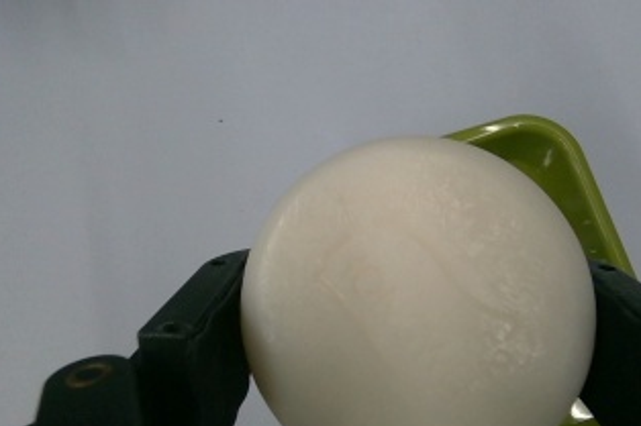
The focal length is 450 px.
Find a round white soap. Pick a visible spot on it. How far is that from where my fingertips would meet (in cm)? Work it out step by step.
Where the fingertips would meet: pixel (395, 270), depth ~ 11.2 cm
Round white soap: pixel (419, 306), depth ~ 7.2 cm
Ahead = object depth - fingertip depth = 7.2 - 11.2 = -4.0 cm
Right of the fingertips ~ 0.1 cm
Down from the fingertips ~ 0.4 cm
Straight-line distance = sqrt(ahead**2 + right**2 + down**2) = sqrt((-4.0)**2 + 0.1**2 + 0.4**2) = 4.0 cm
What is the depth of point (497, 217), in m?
0.07
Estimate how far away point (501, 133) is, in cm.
15.9
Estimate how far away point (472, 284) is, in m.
0.07
